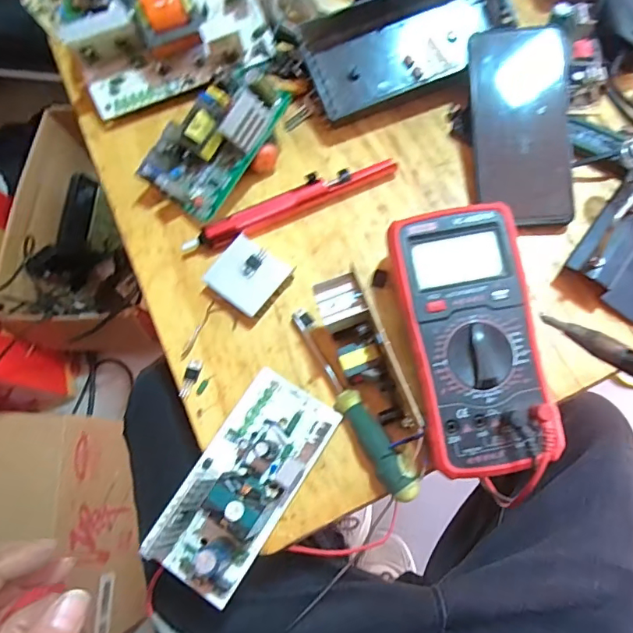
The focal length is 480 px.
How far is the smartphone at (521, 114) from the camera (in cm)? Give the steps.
Edge pixels: (516, 28), (525, 227)
Actual size across the line of sight ≈ 16.2 cm
Size in pixels = √((525 − 516)² + (227 − 28)²) = 199 px
Distance = focal length × actual size / size in pixels = 480 × 16.2 / 199 = 39.1 cm
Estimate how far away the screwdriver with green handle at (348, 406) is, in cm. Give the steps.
Edge pixels: (292, 319), (412, 500)
Actual size across the line of sight ≈ 15.8 cm
Size in pixels = √((412 − 292)² + (500 − 319)²) = 217 px
Distance = focal length × actual size / size in pixels = 480 × 15.8 / 217 = 34.9 cm
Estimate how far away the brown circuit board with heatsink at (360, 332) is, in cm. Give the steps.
Edge pixels: (352, 265), (419, 431)
Actual size across the line of sight ≈ 12.5 cm
Size in pixels = √((419 − 352)² + (431 − 265)²) = 179 px
Distance = focal length × actual size / size in pixels = 480 × 12.5 / 179 = 33.5 cm
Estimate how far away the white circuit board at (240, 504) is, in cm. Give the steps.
Edge pixels: (300, 387), (178, 579)
Actual size across the line of sight ≈ 15.4 cm
Size in pixels = √((300 − 178)² + (579 − 387)²) = 227 px
Distance = focal length × actual size / size in pixels = 480 × 15.4 / 227 = 32.6 cm
